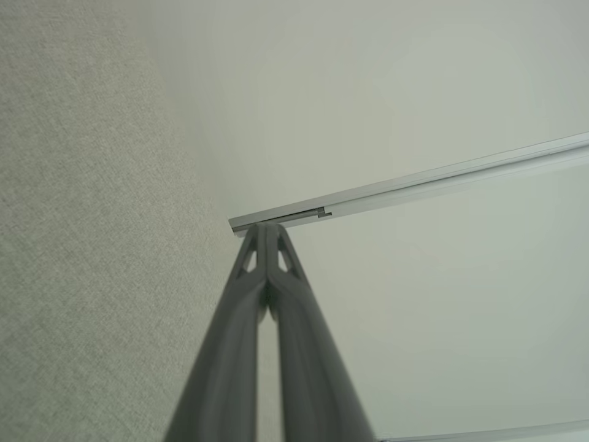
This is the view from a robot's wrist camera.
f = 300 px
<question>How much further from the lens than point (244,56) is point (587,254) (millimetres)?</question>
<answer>174 mm</answer>
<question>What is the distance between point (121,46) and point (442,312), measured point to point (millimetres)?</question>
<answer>952 mm</answer>
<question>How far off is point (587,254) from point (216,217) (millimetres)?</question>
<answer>919 mm</answer>
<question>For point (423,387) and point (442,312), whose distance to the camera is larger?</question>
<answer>point (423,387)</answer>
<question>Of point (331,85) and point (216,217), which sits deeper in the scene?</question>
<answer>point (331,85)</answer>
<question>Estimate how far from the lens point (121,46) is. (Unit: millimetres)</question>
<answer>270 mm</answer>
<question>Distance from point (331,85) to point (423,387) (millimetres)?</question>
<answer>998 mm</answer>
